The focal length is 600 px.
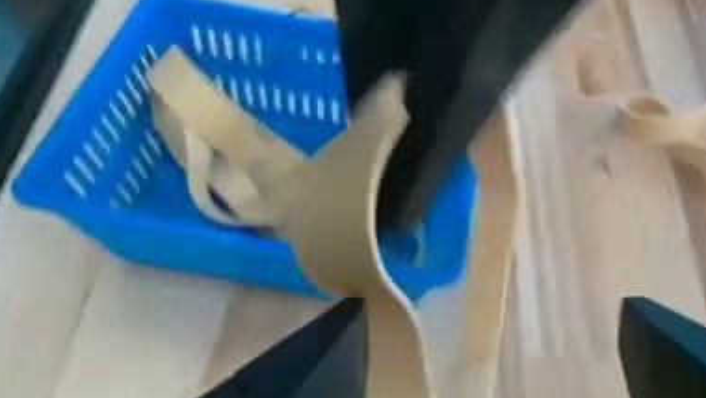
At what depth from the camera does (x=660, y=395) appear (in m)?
0.08

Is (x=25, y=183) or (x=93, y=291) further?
(x=93, y=291)

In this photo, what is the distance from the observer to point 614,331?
0.24 metres

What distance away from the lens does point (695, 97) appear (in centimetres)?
32.5

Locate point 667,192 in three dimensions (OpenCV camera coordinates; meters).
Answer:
(0.160, -0.004, 0.286)

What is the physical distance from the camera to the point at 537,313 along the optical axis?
0.25 m

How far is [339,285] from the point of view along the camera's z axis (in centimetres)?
11.1

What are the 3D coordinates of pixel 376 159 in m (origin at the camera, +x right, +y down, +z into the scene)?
(0.004, -0.007, 0.106)

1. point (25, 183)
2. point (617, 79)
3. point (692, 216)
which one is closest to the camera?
point (25, 183)

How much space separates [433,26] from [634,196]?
219mm

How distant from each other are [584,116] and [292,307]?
0.610 ft

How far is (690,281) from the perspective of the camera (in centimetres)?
25.7

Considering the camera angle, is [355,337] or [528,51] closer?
[355,337]

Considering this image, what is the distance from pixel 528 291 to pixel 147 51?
0.19m

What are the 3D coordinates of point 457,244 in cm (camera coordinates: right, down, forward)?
(3.6, 1.6, 20.4)

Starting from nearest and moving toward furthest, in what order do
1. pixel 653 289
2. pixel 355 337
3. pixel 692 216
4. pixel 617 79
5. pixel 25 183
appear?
pixel 355 337 → pixel 25 183 → pixel 653 289 → pixel 692 216 → pixel 617 79

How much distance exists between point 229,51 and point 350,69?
0.578 ft

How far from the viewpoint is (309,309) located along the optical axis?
0.25 metres

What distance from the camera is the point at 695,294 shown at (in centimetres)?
25.4

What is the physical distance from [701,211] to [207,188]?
0.24m

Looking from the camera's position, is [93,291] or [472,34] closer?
[472,34]

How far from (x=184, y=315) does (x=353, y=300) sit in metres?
0.17

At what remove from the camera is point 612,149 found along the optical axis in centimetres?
30.2
